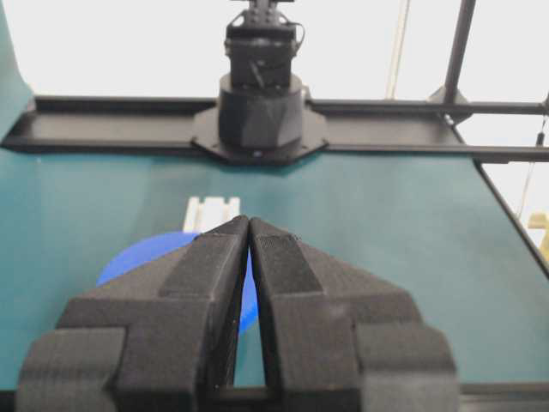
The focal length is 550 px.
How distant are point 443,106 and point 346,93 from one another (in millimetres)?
243

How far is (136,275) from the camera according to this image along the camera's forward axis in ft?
0.354

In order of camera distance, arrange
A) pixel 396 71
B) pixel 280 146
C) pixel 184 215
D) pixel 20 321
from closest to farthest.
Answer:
pixel 20 321 < pixel 184 215 < pixel 280 146 < pixel 396 71

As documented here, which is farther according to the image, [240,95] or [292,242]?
[240,95]

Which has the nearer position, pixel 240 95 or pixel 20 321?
pixel 20 321

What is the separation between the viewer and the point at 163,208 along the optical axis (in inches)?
27.75

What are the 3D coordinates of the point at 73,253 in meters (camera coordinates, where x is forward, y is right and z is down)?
(0.618, -0.217, 0.058)

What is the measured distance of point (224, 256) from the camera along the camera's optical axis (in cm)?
12.2

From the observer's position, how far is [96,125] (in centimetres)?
91.5

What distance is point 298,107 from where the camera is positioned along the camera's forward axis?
0.830 m

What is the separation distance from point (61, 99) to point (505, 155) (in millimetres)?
755

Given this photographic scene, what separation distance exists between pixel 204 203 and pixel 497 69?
792 millimetres

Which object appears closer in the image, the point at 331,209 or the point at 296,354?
the point at 296,354

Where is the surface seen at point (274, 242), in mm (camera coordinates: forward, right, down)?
(131, 2, 10)

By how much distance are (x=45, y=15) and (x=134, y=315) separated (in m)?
1.125

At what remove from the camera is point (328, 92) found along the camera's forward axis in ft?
3.782

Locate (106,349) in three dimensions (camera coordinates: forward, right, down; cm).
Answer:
(8.1, -2.3, 2.2)

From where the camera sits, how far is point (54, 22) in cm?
107.4

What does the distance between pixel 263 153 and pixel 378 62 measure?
1.557ft

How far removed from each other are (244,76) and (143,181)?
211 millimetres

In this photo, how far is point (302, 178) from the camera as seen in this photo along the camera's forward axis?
0.781 metres

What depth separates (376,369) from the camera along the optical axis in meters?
0.078

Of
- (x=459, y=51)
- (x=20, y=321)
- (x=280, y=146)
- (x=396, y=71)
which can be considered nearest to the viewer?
(x=20, y=321)
